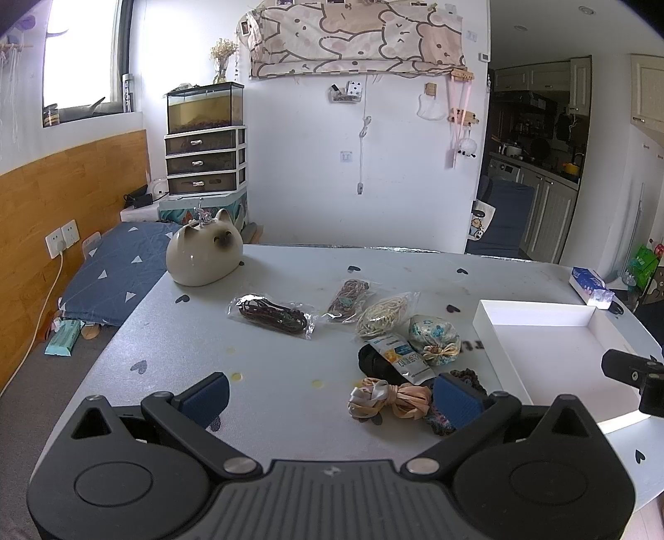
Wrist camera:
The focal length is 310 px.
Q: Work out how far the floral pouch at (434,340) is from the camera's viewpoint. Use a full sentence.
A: The floral pouch at (434,340) is at a depth of 0.415 m.
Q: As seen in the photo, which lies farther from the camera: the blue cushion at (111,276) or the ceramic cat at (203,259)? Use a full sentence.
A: Of the two, the blue cushion at (111,276) and the ceramic cat at (203,259), the farther is the blue cushion.
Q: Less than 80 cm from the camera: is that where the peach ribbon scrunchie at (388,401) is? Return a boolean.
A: true
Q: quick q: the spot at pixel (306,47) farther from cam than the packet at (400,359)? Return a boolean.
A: true
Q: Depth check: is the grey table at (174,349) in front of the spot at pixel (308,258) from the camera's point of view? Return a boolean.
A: true
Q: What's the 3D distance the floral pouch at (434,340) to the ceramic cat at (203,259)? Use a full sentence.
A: The estimated distance from the ceramic cat at (203,259) to the floral pouch at (434,340) is 0.441 m.
